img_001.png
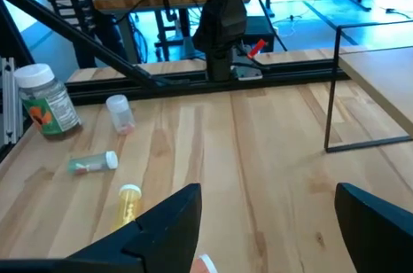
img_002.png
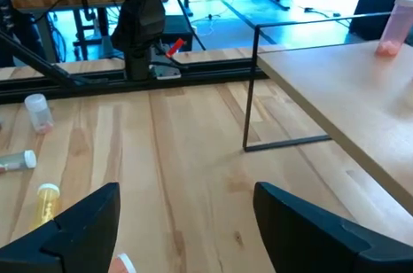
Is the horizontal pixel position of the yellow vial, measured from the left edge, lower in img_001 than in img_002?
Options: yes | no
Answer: no
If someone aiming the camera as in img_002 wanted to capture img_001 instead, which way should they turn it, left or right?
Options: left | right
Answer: left
